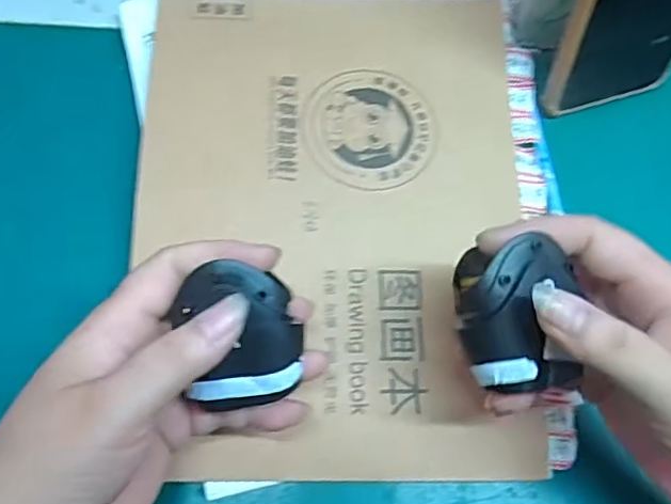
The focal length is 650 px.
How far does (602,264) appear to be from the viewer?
0.259 m

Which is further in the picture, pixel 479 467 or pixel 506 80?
pixel 506 80

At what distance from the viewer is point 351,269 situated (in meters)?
0.340

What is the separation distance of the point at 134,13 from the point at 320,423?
0.259m

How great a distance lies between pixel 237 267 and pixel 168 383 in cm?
5.2

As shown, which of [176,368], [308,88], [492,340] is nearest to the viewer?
[176,368]

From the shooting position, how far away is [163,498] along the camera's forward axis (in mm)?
305

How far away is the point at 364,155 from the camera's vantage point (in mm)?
355

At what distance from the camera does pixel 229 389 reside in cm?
25.4

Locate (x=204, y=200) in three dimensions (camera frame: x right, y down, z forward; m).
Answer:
(-0.069, -0.027, 0.339)

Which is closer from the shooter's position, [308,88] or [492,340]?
[492,340]

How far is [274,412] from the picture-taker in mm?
273

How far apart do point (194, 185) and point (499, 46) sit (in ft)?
0.650

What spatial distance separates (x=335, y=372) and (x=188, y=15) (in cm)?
22.4

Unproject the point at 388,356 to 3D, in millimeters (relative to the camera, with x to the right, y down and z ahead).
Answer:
(27, 53, 330)

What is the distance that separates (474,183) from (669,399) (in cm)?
16.2

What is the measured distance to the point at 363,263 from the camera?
0.342 metres

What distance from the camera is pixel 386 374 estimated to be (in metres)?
0.328

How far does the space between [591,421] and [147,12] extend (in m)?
0.332

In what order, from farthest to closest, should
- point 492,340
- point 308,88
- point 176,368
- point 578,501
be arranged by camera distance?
1. point 308,88
2. point 578,501
3. point 492,340
4. point 176,368

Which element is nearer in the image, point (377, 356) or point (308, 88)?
point (377, 356)

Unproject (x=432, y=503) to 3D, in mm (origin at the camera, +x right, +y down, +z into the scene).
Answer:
(47, 123, 318)

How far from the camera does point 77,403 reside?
0.217 metres
